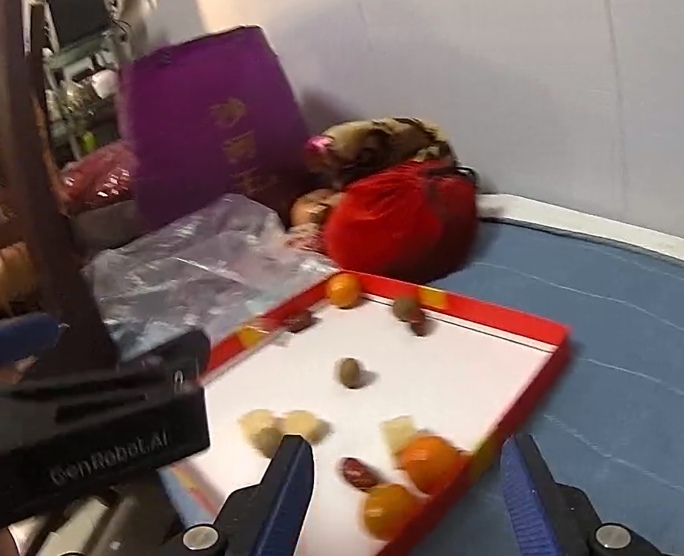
The 3D distance between the spot at column 206, row 548 and the spot at column 138, row 326 comes to 49.1 cm.
The spot at column 464, row 526 sits 23.3 cm from the camera.
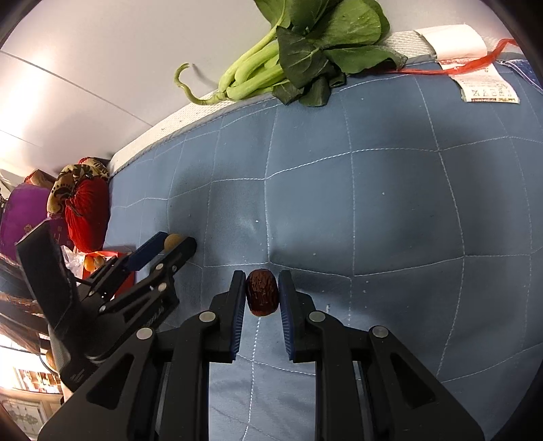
The 3D distance between the spot at column 367, row 137 and the spot at column 340, row 52 comes to 7.6 cm.
The spot at column 149, row 210 sits 24.7 cm from the camera.
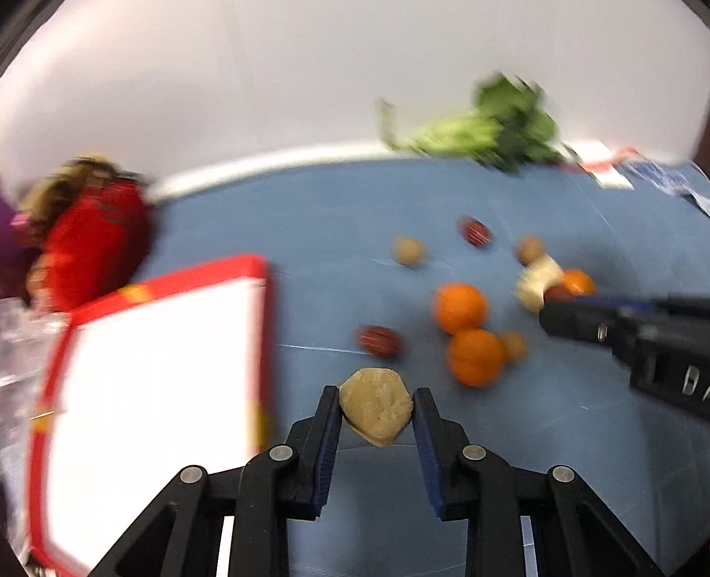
The 3D distance between the spot at column 612, row 181 and the spot at column 330, row 228 comes to 40.5 cm.
The spot at column 498, row 256 sits 24.0 cm from the camera.
